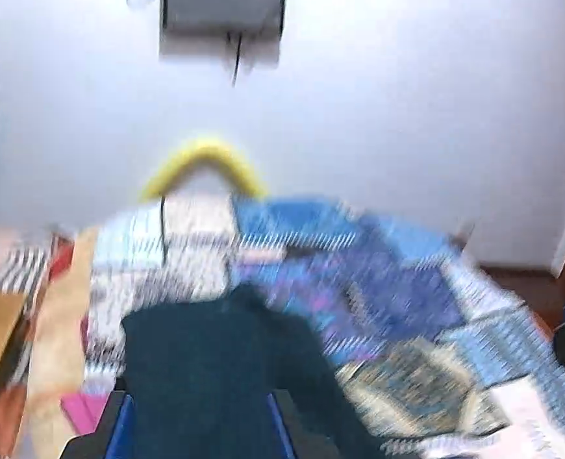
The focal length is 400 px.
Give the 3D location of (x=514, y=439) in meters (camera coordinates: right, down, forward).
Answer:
(0.319, 0.245, 0.404)

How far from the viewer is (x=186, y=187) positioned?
58.50 inches

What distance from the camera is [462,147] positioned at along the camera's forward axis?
5.528 ft

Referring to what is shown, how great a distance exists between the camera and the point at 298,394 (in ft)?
1.119

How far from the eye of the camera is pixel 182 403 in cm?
31.8

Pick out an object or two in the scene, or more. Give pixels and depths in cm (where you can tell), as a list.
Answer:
- patchwork bedspread (491,338): 59.5 cm
- dark navy pants (218,456): 27.9 cm
- yellow hoop (202,151)

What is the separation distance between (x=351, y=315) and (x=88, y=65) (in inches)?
47.95

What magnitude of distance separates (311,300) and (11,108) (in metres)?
1.308

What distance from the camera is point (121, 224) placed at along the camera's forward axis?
726 millimetres

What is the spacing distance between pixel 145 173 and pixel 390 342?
1.178 meters

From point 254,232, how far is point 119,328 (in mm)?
324

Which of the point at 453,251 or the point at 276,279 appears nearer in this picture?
the point at 276,279

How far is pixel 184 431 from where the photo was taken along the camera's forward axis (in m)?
0.293

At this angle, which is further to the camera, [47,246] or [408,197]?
[408,197]

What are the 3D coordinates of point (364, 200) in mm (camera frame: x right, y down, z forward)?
(356, -132, 1701)

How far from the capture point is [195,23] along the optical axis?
1184 millimetres

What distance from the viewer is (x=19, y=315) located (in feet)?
1.806

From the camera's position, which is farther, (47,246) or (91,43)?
(91,43)
